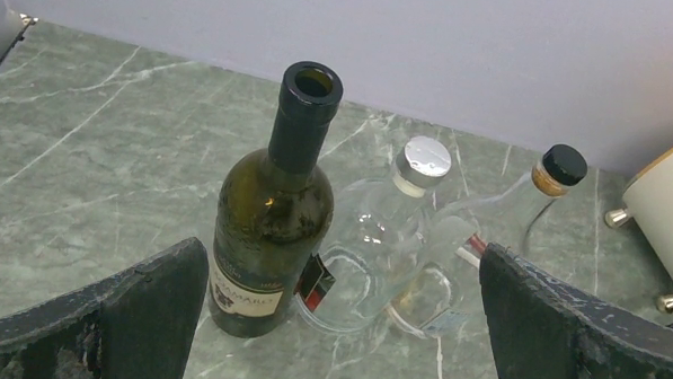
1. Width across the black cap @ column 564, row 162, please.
0.028 m
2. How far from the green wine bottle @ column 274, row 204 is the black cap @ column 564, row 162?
0.188 m
